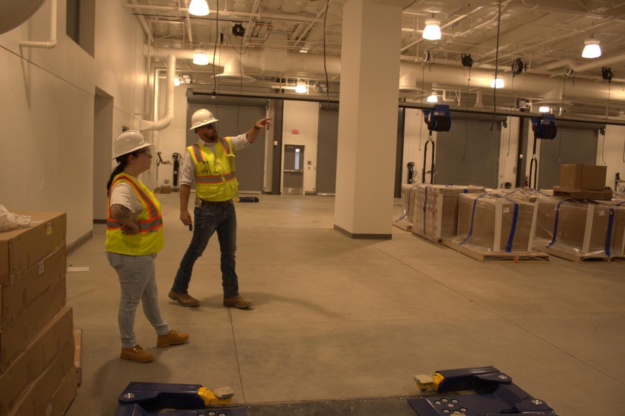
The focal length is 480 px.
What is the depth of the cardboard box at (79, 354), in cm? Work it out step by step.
Edges: (78, 329), (78, 385)
Physical size ≈ 35.5 cm
Size in pixels = 385 − 329 = 56 px
Depth = focal length × physical size ÷ size in pixels = 480 × 35.5 ÷ 56 = 304.3 cm
